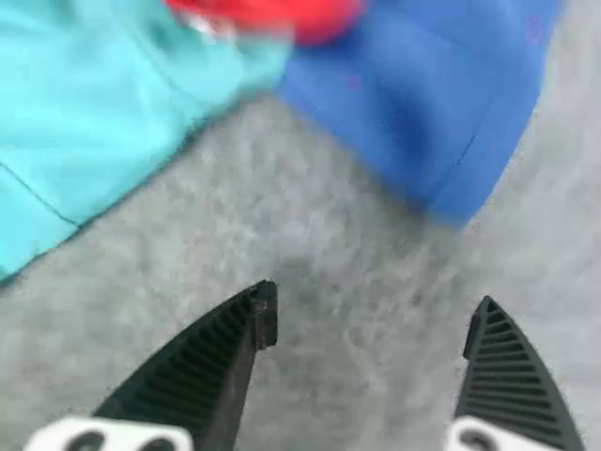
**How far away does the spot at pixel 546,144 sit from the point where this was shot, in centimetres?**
Roughly 16.3 centimetres.

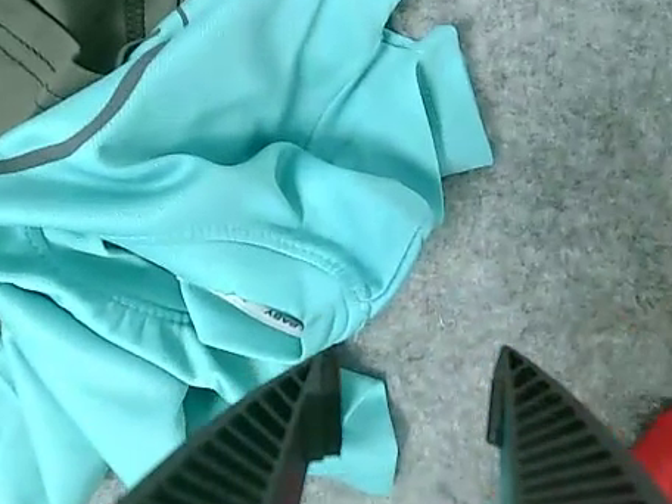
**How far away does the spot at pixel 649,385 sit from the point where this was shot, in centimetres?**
Roughly 26.5 centimetres.

